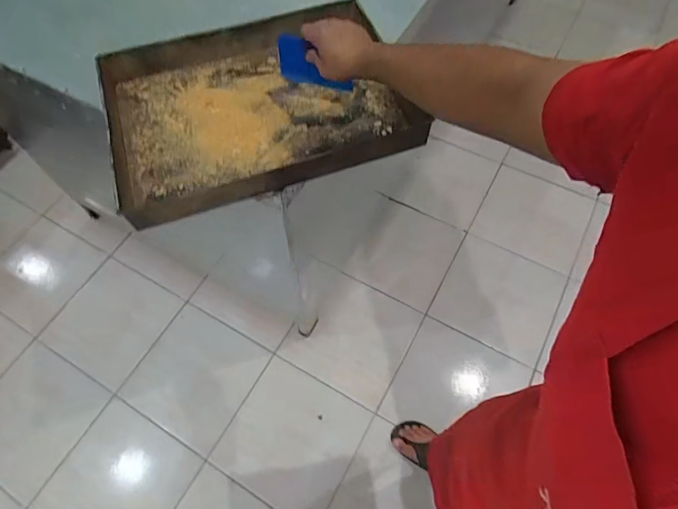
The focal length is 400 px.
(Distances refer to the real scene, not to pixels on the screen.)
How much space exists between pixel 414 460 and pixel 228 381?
0.653 m

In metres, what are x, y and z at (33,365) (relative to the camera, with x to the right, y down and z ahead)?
(-1.027, 0.375, 1.273)

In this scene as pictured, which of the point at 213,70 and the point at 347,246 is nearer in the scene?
the point at 213,70

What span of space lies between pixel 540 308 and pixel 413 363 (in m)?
0.495

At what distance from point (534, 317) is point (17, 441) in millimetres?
1757

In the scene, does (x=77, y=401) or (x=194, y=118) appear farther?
(x=77, y=401)

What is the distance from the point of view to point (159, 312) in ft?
4.864

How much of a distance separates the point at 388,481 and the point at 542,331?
72.0cm

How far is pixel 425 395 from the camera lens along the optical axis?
4.299 feet

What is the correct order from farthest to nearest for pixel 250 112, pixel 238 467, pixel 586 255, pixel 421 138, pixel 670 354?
pixel 586 255
pixel 238 467
pixel 250 112
pixel 421 138
pixel 670 354

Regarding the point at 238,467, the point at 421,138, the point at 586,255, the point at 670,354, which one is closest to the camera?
the point at 670,354

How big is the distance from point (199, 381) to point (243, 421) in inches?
8.73

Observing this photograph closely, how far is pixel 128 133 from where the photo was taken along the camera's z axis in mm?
722

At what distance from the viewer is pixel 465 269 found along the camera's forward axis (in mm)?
1548

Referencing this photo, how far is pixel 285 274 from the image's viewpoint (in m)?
1.382

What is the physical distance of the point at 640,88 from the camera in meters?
0.283

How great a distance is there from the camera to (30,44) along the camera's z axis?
50.85 inches

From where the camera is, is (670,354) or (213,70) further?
(213,70)

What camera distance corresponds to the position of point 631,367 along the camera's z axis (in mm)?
246

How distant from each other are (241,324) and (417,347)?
62.1 centimetres

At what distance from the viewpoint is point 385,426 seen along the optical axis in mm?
1252

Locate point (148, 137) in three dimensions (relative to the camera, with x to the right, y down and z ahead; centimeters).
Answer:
(-34.4, -20.9, 71.6)

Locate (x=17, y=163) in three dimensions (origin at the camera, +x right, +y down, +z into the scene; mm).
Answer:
(-1432, -403, 1724)
